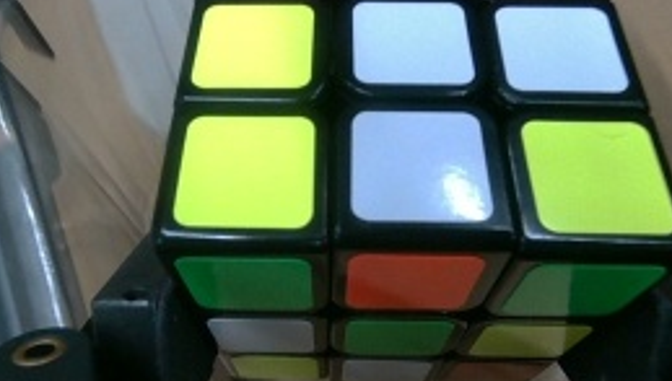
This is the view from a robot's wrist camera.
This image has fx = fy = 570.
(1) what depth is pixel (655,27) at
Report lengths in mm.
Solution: 333 mm from the camera.
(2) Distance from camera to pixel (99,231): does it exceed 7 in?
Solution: Yep
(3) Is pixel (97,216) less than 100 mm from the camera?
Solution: Nope
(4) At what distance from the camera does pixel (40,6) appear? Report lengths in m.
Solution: It's roughly 0.279 m from the lens.
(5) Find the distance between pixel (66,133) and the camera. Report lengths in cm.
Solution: 26.1 cm.
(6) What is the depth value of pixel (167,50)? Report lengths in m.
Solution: That's 0.278 m.
